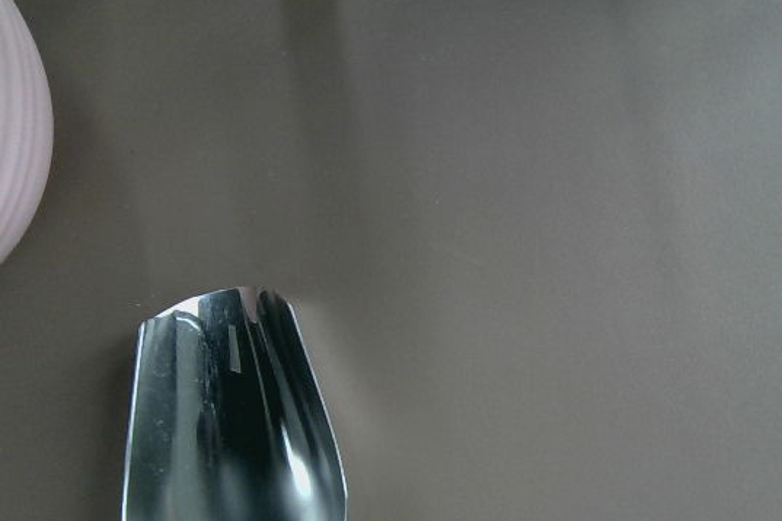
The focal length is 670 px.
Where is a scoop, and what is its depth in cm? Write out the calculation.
Position in the image: (233, 463)
Edge pixels: (122, 479), (345, 488)
Span in the image = sqrt((345 - 122)**2 + (488 - 479)**2) = 223 px
Actual span ~ 9.4 cm
Depth = focal length * actual span / span in the image = 670 * 9.4 / 223 = 28.2 cm
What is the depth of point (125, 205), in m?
0.318
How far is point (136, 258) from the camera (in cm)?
31.9
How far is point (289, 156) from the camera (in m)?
0.315
